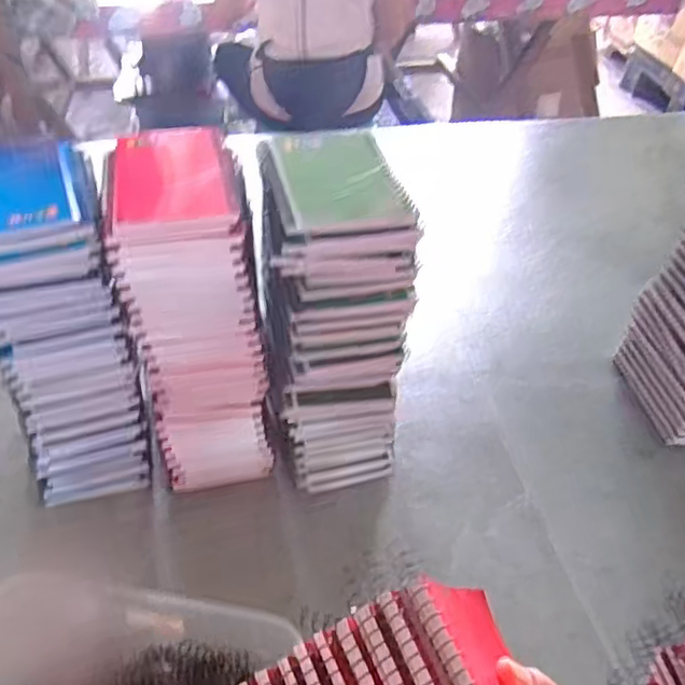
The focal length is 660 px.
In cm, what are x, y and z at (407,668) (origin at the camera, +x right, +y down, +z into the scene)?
(2.9, 14.4, 29.2)

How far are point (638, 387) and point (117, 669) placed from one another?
56.3cm

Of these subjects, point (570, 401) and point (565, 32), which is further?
point (565, 32)

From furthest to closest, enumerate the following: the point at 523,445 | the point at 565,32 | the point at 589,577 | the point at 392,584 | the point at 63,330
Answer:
the point at 565,32 > the point at 523,445 > the point at 589,577 > the point at 63,330 > the point at 392,584

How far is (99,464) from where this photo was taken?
1.918ft

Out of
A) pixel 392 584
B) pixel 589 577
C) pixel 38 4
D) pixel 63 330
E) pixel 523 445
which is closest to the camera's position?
pixel 392 584

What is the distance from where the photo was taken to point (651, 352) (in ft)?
2.26

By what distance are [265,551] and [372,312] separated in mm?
235

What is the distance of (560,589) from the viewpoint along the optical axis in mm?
557

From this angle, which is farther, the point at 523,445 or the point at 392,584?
the point at 523,445

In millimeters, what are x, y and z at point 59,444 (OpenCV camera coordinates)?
(-238, 86, 551)

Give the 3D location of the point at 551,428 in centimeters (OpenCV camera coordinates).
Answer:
(21.6, 8.8, 68.9)

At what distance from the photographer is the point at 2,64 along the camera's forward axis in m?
1.88

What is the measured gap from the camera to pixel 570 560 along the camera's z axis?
575 millimetres

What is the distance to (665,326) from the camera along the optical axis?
0.67 m

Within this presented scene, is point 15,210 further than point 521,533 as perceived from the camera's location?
No

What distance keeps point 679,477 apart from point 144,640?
491 mm

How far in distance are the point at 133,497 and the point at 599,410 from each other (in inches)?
18.82

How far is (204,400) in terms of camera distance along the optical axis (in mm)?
533

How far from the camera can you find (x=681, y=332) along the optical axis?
2.130 ft

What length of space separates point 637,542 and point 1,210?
1.850 ft

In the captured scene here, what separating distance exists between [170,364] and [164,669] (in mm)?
217

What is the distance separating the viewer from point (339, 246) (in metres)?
0.46
